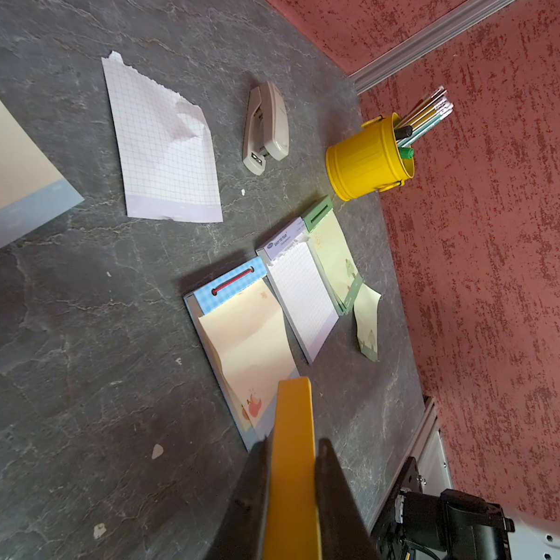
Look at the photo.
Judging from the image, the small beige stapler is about 3.6 inches long.
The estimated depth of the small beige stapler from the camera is 13.7 inches.
